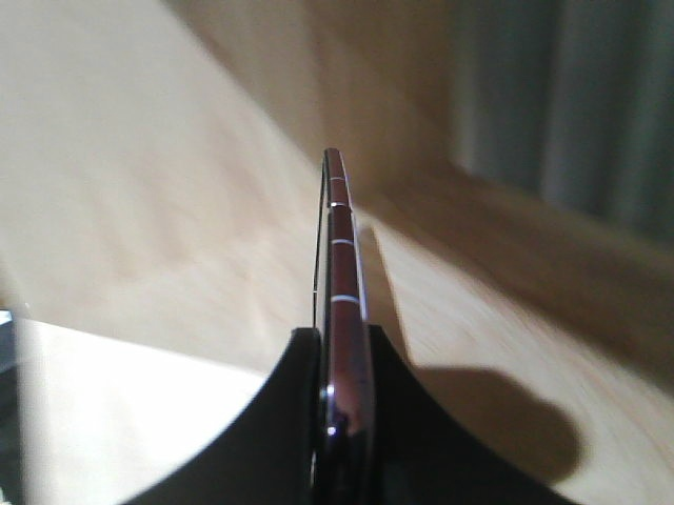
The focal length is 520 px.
From the camera's point of view, is pixel (493, 420) more than 40 centimeters away? Return a boolean.
false
Give me the range from the camera to pixel (263, 29). Use a full sentence.
Pixel (263, 29) lies at roughly 29.6 centimeters from the camera.
Does pixel (304, 345) or pixel (427, 249) sit farther from the camera? Use a full sentence.
In this photo, of pixel (304, 345) and pixel (427, 249), the more distant one is pixel (427, 249).
For pixel (270, 417) and pixel (553, 348), which is farther from the camera? Use a full sentence.
Between pixel (270, 417) and pixel (553, 348), the more distant from the lens is pixel (553, 348).
